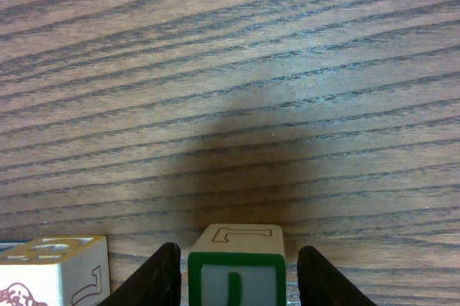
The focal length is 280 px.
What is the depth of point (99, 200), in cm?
11.9
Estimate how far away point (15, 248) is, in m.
0.107
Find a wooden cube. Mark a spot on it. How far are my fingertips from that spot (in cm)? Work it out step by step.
Where the fingertips would meet: at (245, 259), depth: about 9.5 cm
Wooden cube: at (237, 255), depth: about 7.6 cm
Ahead = object depth - fingertip depth = 7.6 - 9.5 = -1.9 cm
Right of the fingertips: about -0.2 cm
Down from the fingertips: about -0.8 cm
Straight-line distance = sqrt(ahead^2 + right^2 + down^2) = sqrt((-1.9)^2 + (-0.2)^2 + (-0.8)^2) = 2.1 cm
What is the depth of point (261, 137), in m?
0.112
